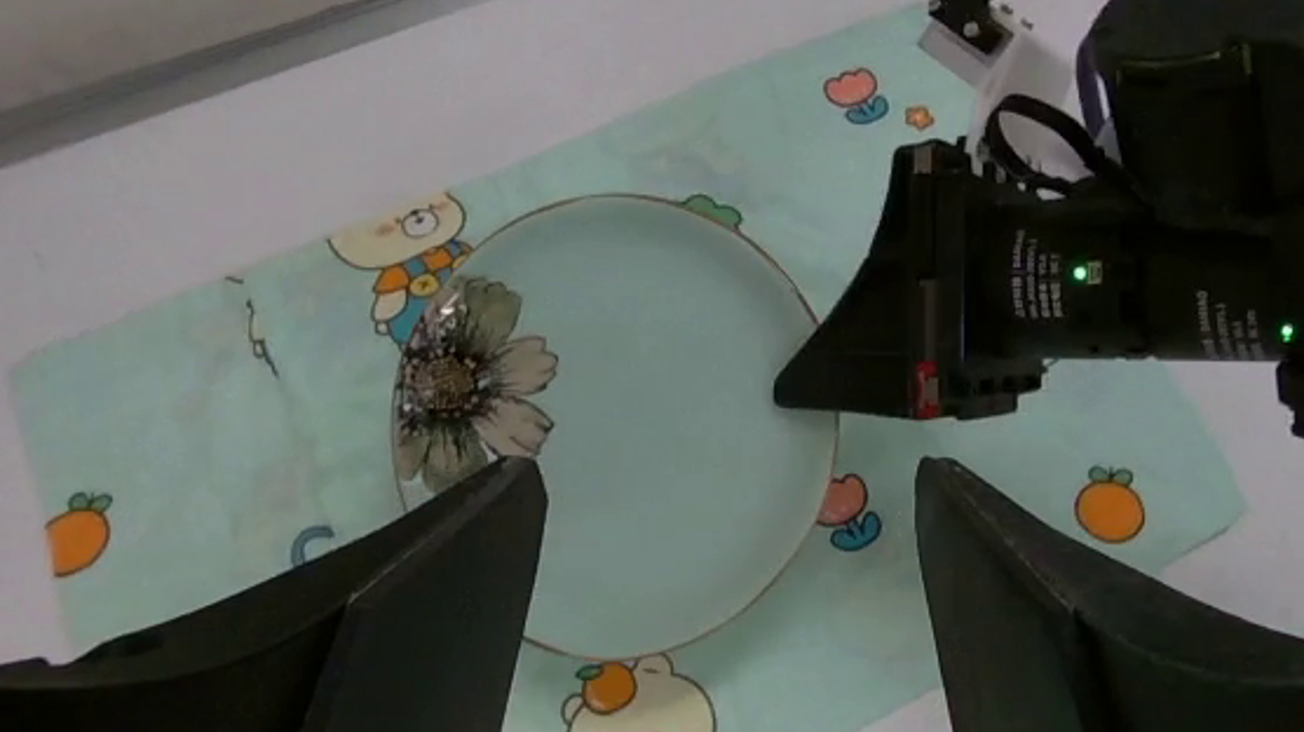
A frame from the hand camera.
The real width of the orange at x=80, y=531 is roughly 30 mm.
Between the flower motif at x=465, y=383 and the orange at x=80, y=531, the distance is 221 mm.
Relative to the camera, the plate sits at a depth of 410 mm.
